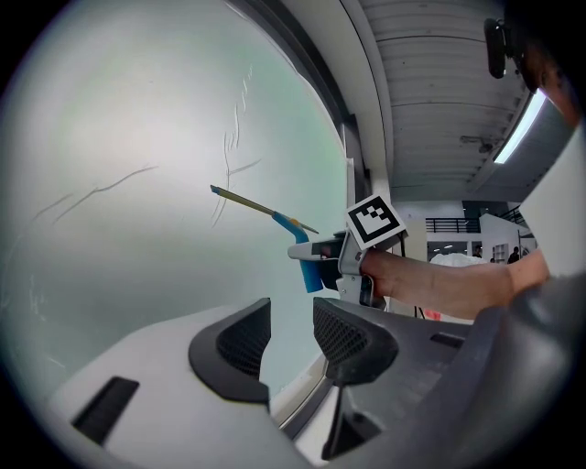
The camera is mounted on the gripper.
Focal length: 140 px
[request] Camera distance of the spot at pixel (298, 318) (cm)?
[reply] approx. 38.0 centimeters
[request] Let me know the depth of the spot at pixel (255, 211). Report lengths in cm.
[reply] approx. 25.3 centimeters
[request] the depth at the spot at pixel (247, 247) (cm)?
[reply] approx. 23.9 centimeters
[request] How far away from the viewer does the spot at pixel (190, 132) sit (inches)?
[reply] approx. 5.8 inches
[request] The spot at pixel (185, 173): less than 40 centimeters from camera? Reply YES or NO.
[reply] YES
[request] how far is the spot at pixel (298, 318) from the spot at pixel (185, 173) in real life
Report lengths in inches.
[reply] approx. 17.4 inches
